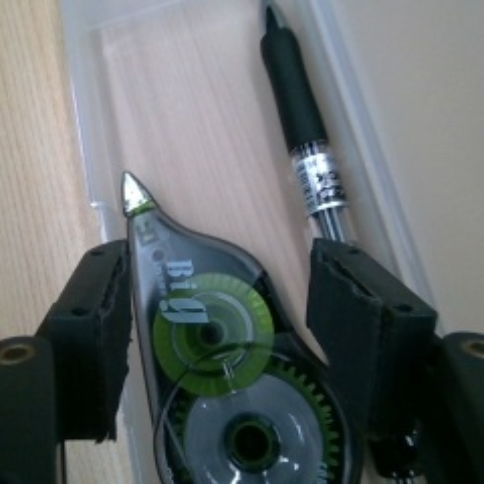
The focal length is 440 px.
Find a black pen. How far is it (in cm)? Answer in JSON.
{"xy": [315, 166], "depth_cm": 12.4}
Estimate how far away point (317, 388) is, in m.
0.090
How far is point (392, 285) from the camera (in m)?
0.076
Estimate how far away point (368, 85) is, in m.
0.131
